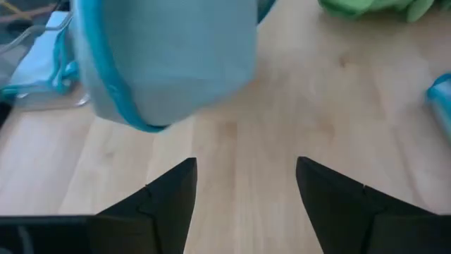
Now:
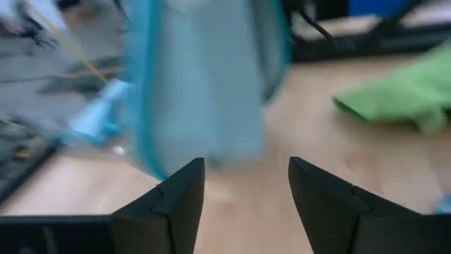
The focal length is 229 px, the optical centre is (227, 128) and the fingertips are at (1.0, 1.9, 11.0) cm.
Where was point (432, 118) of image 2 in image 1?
[420, 2]
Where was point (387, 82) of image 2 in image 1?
out of view
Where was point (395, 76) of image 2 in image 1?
out of view
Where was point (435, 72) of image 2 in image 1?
out of view
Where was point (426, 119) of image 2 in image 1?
[414, 5]
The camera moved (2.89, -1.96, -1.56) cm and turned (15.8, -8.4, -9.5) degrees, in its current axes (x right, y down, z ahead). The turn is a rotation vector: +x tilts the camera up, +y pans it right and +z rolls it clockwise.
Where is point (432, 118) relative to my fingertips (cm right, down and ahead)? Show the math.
In image 1: (420, 2)
Lens distortion: small
With the camera's turn undone = (420, 2) rotated by (-15.8, 8.4, 9.5) degrees = (478, 99)
Parallax in x = 478 − 432 = 46 px
Pixels from centre = 478 − 227 = 251 px
Depth = (focal length × move right − pixels from centre × move ahead) / parallax = (229 × 2.89 − 251 × (-1.56)) / 46 = (661.81 − (-391.56)) / 46 = 1053.37 / 46 = 22.9 cm
Right of the camera ≈ 20.8 cm
Down from the camera ≈ -1.1 cm
From the fingertips = (right, down, depth) − fingertips = (20.8, -1.1, 22.9) − (1.0, 1.9, 11.0) = (19.8, -3.0, 11.9) cm
Between the fingers? no
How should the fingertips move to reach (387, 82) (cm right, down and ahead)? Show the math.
In image 1: out of view, so can't triangulate
Estimated depth ≈ 25.7 cm
Right of the camera ≈ 18.2 cm
Down from the camera ≈ -5.2 cm
From the fingertips = (right, down, depth) − fingertips = (18.2, -5.2, 25.7) − (1.0, 1.9, 11.0) = (17.2, -7.1, 14.7) cm
Between the fingers? no
